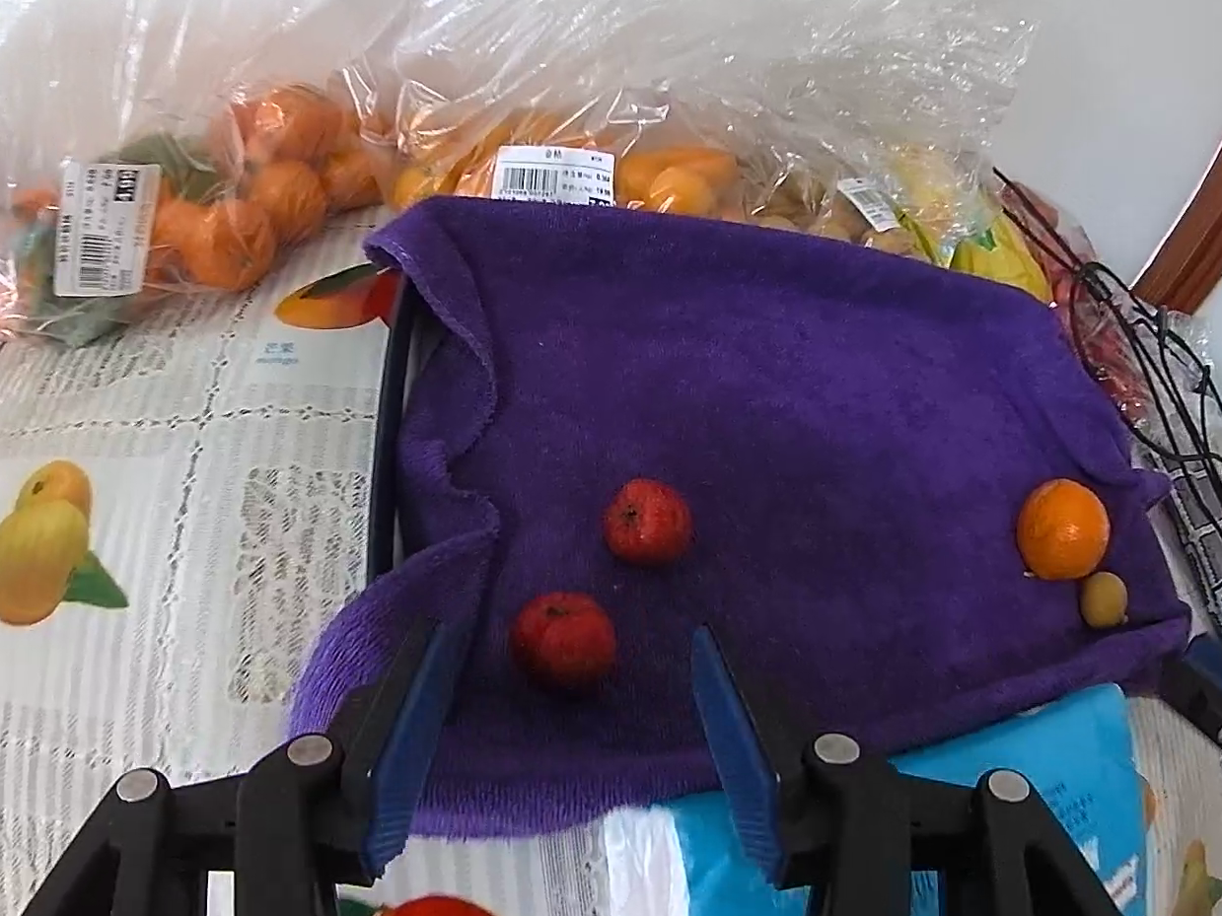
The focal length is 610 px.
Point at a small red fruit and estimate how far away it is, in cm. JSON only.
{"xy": [650, 518], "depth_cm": 16.9}
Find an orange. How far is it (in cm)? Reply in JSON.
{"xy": [1061, 531], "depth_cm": 18.3}
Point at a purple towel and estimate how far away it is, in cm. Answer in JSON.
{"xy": [853, 420], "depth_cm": 23.2}
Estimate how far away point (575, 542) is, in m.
0.18
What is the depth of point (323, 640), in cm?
12.4
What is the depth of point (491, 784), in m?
0.11
